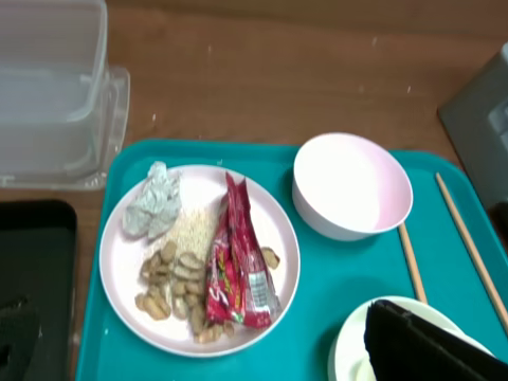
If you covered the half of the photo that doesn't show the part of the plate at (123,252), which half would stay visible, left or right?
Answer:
left
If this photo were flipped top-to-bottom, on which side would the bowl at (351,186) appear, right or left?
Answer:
right
